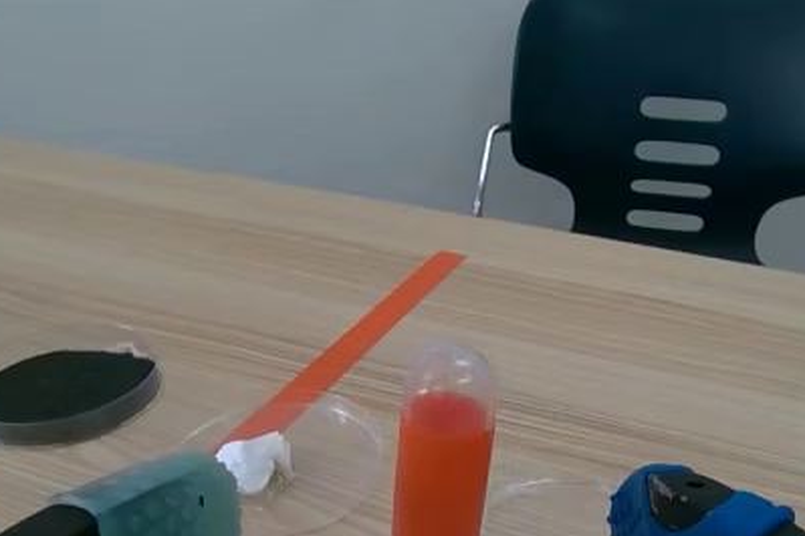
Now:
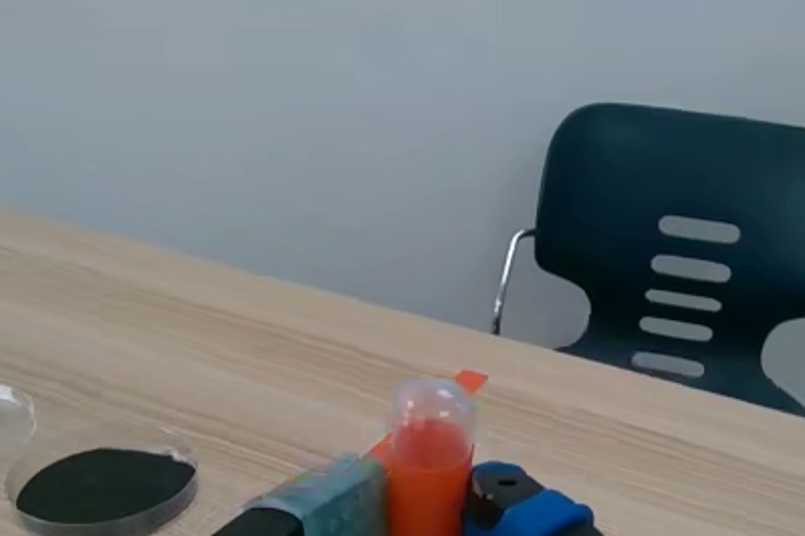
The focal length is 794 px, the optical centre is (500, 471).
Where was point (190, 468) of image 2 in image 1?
[150, 363]
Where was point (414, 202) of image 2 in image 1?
[382, 106]
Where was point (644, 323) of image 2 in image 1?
[632, 217]
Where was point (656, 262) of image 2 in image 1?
[641, 149]
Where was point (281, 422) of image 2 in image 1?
[247, 312]
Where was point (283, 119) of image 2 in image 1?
[234, 24]
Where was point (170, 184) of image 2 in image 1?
[123, 105]
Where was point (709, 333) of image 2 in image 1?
[700, 222]
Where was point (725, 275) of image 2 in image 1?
[714, 157]
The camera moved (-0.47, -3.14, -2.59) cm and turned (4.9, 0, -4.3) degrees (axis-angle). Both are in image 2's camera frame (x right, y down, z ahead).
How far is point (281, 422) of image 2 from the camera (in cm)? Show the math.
Same point in image 1: (247, 312)
Lens distortion: small
Corrected for the turn = (247, 312) rotated by (-4.9, 0, 4.3) degrees = (261, 363)
Shift in y = 363 − 422 = -59 px
Pixels from centre = 363 − 471 = -108 px
Depth = (focal length × move down − pixels from centre × move ahead) / shift = (794 × (-3.14) − (-108) × (-2.59)) / (-59) = (-2493.16 − 279.72) / (-59) = -2772.88 / (-59) = 47.0 cm
